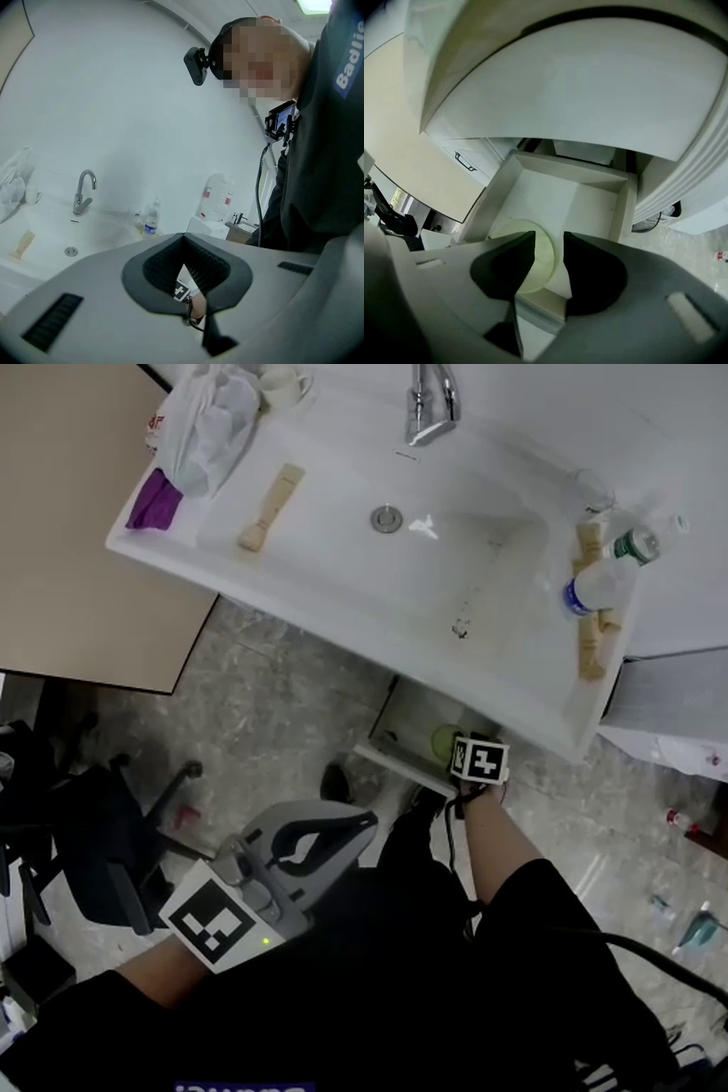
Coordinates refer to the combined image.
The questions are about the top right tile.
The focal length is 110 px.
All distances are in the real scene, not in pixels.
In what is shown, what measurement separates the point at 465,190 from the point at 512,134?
3.517ft

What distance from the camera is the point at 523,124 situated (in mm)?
116

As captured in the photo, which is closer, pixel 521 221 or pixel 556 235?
pixel 556 235

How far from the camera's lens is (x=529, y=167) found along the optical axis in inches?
10.29

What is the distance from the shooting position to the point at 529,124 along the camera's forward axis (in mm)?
111

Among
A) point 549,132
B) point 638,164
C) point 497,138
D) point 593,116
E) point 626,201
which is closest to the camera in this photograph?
point 593,116

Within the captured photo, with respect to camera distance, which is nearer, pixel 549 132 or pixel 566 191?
pixel 549 132

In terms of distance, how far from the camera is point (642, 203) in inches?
5.20

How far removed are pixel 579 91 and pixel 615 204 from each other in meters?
0.19

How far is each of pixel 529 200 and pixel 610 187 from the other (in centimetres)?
16.6

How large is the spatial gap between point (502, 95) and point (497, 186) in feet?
0.60

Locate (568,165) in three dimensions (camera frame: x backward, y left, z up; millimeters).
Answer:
(-183, -39, 29)

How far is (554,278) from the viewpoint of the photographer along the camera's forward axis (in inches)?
6.11

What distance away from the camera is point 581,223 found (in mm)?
184

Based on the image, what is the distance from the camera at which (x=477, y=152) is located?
0.27 metres

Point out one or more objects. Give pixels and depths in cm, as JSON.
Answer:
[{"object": "pale green round disc", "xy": [543, 265], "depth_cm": 17.2}, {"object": "open drawer", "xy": [627, 207], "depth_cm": 12.4}]

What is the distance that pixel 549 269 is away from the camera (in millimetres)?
165

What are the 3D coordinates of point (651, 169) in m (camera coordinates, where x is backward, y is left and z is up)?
(-0.114, -0.150, 0.018)
